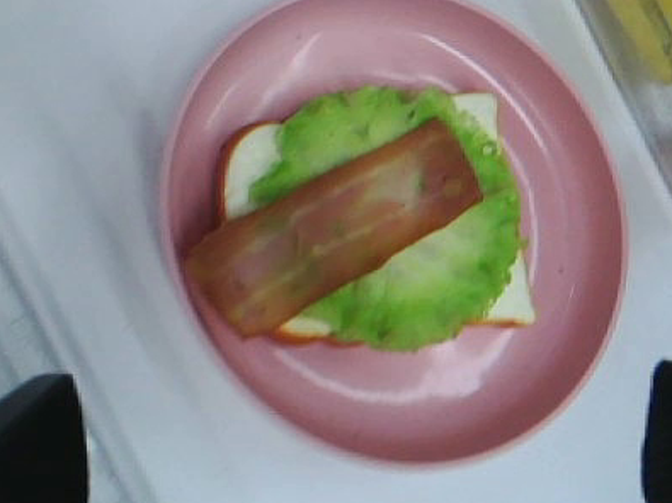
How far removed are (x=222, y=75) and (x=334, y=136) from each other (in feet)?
0.171

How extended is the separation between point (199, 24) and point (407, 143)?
0.105 metres

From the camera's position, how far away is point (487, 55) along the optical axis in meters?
0.382

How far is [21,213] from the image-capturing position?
330 mm

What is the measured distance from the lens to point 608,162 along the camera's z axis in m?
0.379

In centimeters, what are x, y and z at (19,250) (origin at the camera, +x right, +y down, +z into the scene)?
(-12.1, -0.1, 32.8)

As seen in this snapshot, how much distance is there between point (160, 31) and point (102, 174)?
0.067m

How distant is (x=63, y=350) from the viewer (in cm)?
32.9

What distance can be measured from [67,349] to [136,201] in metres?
0.064

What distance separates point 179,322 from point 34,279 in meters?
0.057

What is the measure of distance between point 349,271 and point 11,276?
0.129 metres

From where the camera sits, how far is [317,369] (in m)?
0.354

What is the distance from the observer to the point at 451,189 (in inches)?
13.79

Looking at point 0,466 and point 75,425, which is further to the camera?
point 75,425

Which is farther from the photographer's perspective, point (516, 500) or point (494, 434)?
point (516, 500)

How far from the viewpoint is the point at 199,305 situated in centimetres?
32.6

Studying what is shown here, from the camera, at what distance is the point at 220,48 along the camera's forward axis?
330 mm

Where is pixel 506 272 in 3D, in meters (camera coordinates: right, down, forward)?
(0.073, 0.009, 0.360)

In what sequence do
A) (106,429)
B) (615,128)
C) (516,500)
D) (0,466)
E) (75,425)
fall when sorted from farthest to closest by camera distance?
(615,128) → (516,500) → (106,429) → (75,425) → (0,466)

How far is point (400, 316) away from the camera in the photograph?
34.5cm

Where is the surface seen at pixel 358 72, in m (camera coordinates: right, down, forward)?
(0.010, -0.081, 0.376)

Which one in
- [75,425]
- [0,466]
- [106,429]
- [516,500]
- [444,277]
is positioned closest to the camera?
[0,466]

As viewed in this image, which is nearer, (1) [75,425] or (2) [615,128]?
(1) [75,425]
